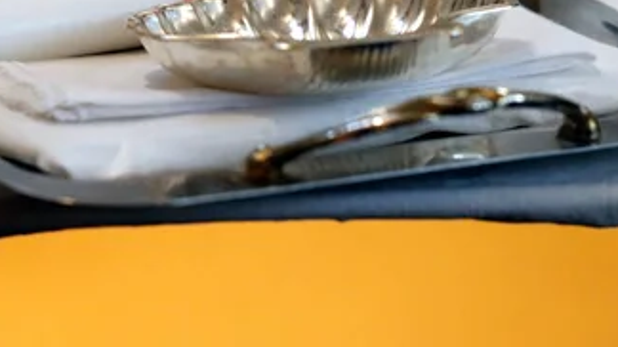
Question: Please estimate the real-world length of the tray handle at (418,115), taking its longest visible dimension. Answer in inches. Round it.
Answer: 4 inches

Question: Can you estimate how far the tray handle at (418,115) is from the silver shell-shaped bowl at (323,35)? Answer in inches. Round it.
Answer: 3 inches

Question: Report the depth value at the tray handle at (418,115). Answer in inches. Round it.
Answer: 28 inches

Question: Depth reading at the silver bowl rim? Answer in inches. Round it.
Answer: 28 inches

